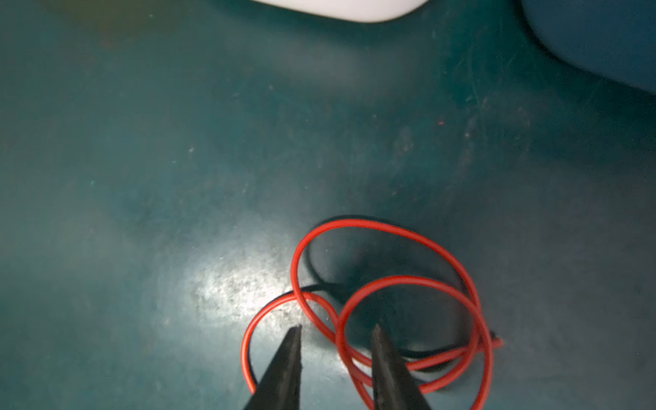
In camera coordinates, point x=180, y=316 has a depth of 0.135 m.
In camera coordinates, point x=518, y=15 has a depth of 0.105 m.
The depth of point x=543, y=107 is 0.105 m.
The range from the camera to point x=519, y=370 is 0.111 m.
